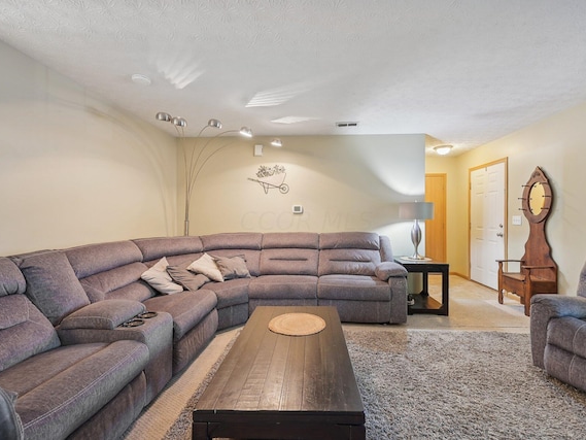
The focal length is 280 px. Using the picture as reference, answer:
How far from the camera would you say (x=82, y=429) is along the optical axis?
1.30 meters

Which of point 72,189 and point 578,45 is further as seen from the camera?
point 72,189

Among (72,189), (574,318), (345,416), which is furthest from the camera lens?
(72,189)

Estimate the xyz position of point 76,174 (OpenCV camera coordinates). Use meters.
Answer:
(-1.99, -0.42, 2.71)

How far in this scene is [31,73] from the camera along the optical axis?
2.28m

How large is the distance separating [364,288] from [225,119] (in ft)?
8.68

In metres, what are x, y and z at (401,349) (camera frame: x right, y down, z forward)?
(0.96, 1.15, 2.46)

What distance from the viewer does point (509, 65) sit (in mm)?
2182

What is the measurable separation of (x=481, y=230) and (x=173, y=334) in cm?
499

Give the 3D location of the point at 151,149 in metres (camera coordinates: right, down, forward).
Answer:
(-1.87, -0.93, 3.86)

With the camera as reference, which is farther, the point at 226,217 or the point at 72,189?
the point at 226,217

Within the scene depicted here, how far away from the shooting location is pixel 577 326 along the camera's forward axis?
5.88ft

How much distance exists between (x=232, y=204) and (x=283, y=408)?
137 inches

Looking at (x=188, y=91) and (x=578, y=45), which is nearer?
(x=578, y=45)

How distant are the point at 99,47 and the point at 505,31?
280cm

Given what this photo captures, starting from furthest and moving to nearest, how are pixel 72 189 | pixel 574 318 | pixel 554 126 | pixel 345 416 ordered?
pixel 554 126 > pixel 72 189 > pixel 574 318 > pixel 345 416

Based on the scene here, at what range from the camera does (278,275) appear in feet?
11.6

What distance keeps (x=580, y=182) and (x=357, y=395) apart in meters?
3.54

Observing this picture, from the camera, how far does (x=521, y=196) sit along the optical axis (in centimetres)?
383

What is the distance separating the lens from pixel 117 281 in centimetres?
250

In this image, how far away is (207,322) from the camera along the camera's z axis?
261cm

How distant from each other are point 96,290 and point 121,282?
0.27 m

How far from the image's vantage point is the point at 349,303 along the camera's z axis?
3085mm
